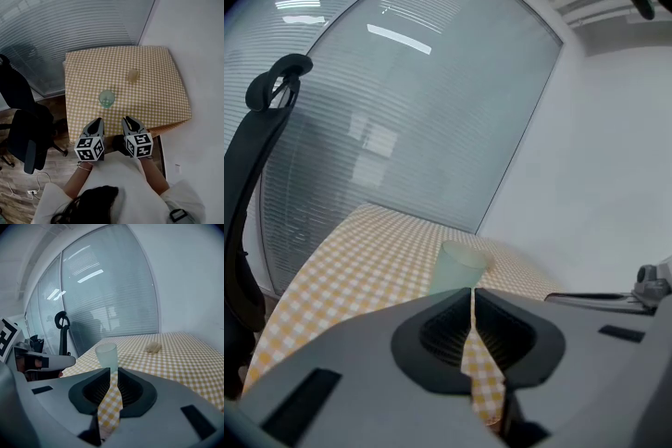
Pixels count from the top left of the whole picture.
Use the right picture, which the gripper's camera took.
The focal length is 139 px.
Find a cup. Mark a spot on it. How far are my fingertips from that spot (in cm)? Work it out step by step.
Where the fingertips would meet: at (477, 285), depth ≈ 11.0 cm
Cup: at (459, 267), depth ≈ 17.8 cm
Forward = object depth − fingertip depth = 17.8 − 11.0 = 6.8 cm
Right of the fingertips ≈ -1.9 cm
Down from the fingertips ≈ 0.8 cm
Total distance = √(forward² + right² + down²) = √(6.8² + (-1.9)² + 0.8²) = 7.1 cm
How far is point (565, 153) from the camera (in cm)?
54.7
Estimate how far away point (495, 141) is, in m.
0.614
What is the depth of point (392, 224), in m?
0.409
